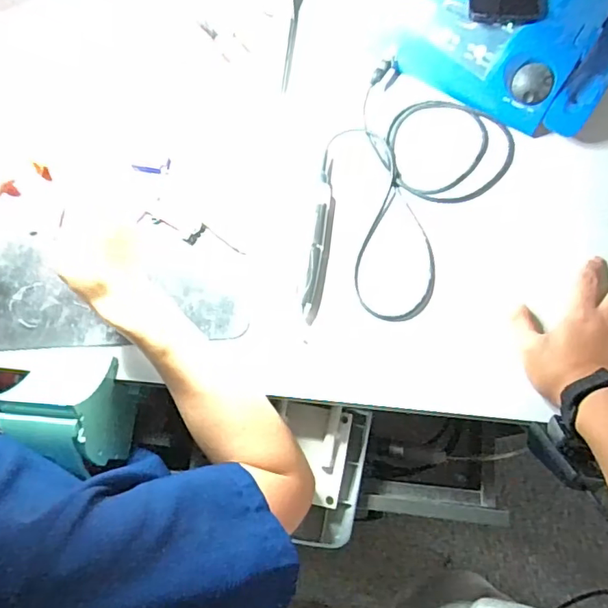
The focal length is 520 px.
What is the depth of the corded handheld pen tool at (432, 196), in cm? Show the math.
Edge pixels: (444, 99), (309, 326)
Physical size across the line of sight ≈ 28.8 cm
Apparent size = sqrt((444 - 309)^2 + (326 - 99)^2) = 264 px
Depth = focal length * physical size / apparent size = 520 * 28.8 / 264 = 56.7 cm
